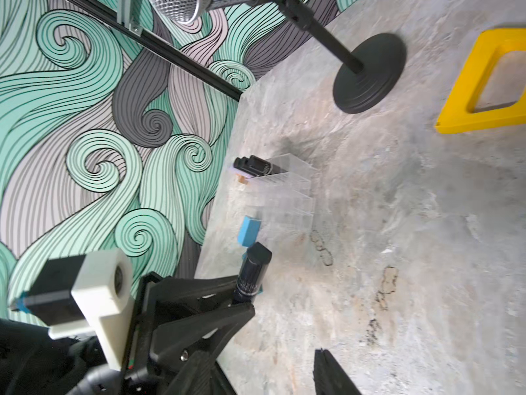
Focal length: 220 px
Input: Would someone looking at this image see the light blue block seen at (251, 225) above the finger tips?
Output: yep
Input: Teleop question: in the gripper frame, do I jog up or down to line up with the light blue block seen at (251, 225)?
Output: down
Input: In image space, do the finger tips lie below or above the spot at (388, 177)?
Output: below
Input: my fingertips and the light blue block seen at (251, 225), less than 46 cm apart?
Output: yep
